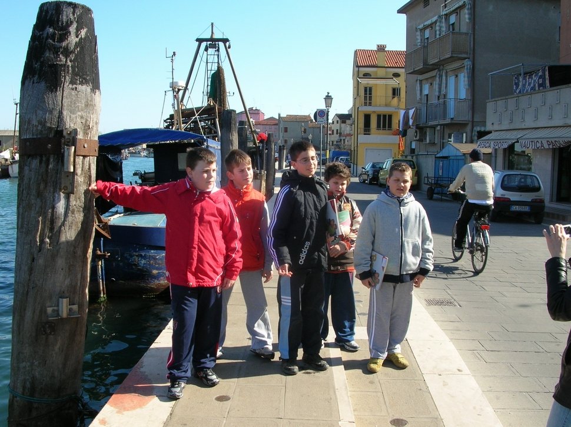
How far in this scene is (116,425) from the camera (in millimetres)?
3607

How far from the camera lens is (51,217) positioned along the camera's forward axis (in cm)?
397

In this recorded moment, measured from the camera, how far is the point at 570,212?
1806 centimetres

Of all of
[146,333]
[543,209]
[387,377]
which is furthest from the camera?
[543,209]

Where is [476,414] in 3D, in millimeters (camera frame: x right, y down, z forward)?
(1378, 1448, 4086)

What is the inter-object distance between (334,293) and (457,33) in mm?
27203

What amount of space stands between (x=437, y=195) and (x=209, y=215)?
2535 cm

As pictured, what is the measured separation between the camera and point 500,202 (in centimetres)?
1627

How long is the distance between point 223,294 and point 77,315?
109cm

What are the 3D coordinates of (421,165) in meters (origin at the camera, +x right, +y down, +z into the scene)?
(8.05, -2.83, 33.59)

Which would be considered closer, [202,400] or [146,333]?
[202,400]

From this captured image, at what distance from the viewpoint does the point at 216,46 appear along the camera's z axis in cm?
1817

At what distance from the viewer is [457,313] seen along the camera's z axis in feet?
22.6

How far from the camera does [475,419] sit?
13.2 feet

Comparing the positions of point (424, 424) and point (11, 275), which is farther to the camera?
point (11, 275)

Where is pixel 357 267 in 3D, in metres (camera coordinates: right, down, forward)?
(0.58, 0.44, 4.56)

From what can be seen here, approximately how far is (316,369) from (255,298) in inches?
30.1

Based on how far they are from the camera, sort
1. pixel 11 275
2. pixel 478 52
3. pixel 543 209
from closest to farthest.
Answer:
pixel 11 275 < pixel 543 209 < pixel 478 52

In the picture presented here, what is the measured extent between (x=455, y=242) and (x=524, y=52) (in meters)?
23.8

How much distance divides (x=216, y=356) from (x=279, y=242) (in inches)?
39.4

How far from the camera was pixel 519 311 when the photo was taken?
22.7ft

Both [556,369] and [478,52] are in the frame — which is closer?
[556,369]

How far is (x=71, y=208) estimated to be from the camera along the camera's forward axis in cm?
402
